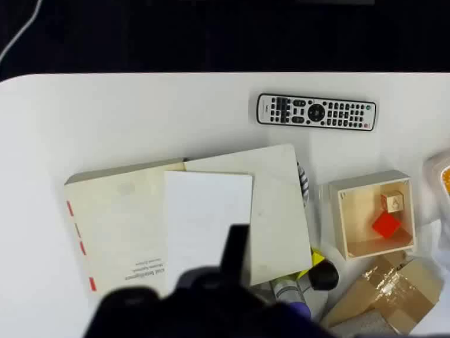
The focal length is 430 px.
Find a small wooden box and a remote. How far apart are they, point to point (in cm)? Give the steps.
Small wooden box: at (355, 192), depth ≈ 79.6 cm
Remote: at (295, 111), depth ≈ 72.6 cm
Offset in the image plane ≈ 17.6 cm
Depth offset = 79.6 − 72.6 = 7.0 cm
Straight-line distance = √(offset in the image plane² + depth offset²) = √(17.6² + 7.0²) = 18.9 cm
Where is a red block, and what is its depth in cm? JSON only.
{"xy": [387, 224], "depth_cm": 78.9}
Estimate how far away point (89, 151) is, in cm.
70.5
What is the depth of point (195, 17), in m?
1.39
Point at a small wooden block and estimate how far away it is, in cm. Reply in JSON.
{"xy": [391, 199], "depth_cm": 77.8}
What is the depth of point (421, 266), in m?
0.81
